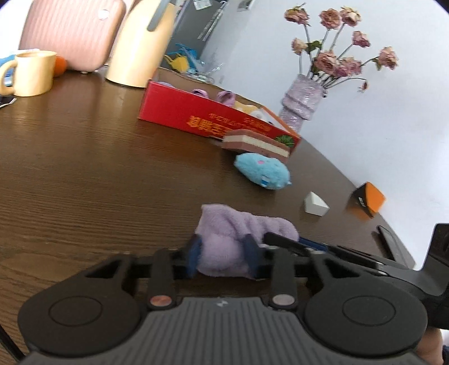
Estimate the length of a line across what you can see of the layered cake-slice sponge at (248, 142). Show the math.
Real size ≈ 12.0 cm
Edge pixels: (223, 136), (289, 152)
Size in pixels = sqrt((289 - 223)^2 + (152 - 136)^2) = 68 px
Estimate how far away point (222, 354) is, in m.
0.038
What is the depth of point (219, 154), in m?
0.347
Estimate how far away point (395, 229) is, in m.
0.524
